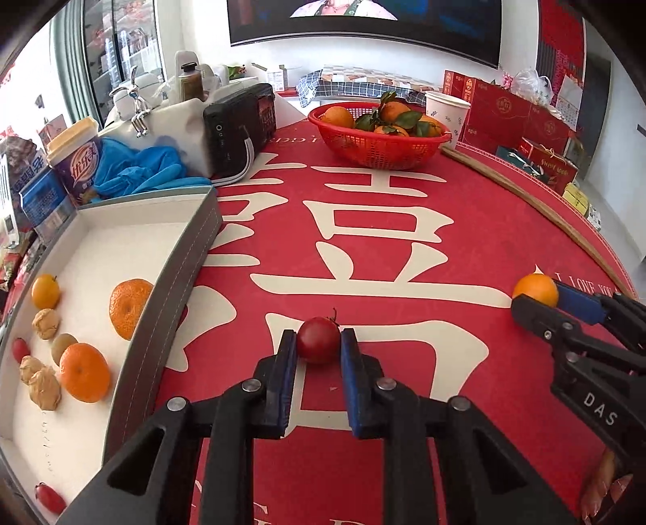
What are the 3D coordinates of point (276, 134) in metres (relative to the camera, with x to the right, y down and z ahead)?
(-0.061, -0.216, 0.332)

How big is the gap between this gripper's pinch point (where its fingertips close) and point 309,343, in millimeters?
22

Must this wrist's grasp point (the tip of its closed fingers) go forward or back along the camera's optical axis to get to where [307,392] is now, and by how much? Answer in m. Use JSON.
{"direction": "back", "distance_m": 0.019}

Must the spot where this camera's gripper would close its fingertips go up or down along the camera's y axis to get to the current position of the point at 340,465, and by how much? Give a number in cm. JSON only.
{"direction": "down", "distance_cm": 5.1}

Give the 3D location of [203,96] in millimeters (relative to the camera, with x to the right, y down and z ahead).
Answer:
(-120, -190, 192)

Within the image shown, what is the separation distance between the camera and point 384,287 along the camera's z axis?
149mm

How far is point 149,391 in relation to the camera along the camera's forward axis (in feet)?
0.322

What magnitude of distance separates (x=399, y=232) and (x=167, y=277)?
0.533ft

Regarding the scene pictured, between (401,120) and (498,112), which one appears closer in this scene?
(401,120)

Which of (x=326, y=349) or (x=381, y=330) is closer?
(x=326, y=349)

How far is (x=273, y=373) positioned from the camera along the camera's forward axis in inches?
3.28

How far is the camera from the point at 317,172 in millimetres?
244

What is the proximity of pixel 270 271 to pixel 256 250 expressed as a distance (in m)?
0.023

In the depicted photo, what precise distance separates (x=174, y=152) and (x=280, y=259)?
0.178 m

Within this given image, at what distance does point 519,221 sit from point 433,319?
0.597 feet

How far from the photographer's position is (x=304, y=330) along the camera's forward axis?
11.3 cm

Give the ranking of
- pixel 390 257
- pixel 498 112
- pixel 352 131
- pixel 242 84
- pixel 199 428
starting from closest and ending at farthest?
pixel 199 428 → pixel 390 257 → pixel 352 131 → pixel 242 84 → pixel 498 112

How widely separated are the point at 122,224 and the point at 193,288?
0.140 metres

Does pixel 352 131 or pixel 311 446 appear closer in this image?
pixel 311 446

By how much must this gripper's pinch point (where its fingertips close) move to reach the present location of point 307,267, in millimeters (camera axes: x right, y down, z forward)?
(-6, -40, 30)

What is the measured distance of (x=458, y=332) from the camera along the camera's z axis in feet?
0.415

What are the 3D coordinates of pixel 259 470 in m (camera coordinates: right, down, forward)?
(-0.026, 0.089, 0.086)

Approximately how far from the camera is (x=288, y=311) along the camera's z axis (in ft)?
0.461

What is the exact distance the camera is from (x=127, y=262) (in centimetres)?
16.5

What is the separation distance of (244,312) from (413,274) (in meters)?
0.109

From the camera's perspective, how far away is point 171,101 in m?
0.175

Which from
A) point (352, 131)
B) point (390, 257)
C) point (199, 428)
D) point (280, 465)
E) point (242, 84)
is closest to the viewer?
point (199, 428)
